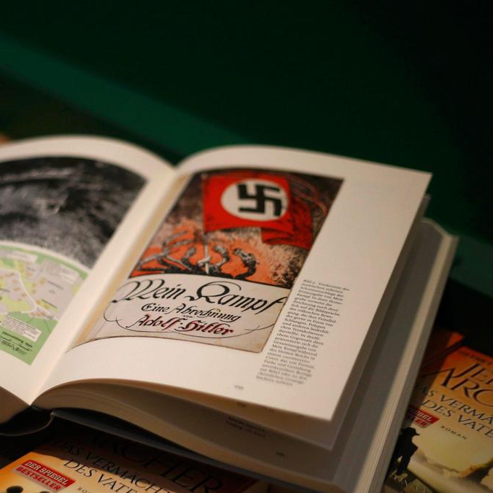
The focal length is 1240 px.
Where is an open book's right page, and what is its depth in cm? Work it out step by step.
Location: (256, 284)
Endpoints: (49, 389), (426, 173)
Apparent size = √((426 - 49)² + (389 - 173)²) = 434 px
Physical size ≈ 23.8 cm
Distance from the camera = focal length × physical size / apparent size = 1240 × 23.8 / 434 = 68.0 cm
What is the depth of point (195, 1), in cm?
94.0
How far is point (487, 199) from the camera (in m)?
0.812
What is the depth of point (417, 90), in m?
0.827
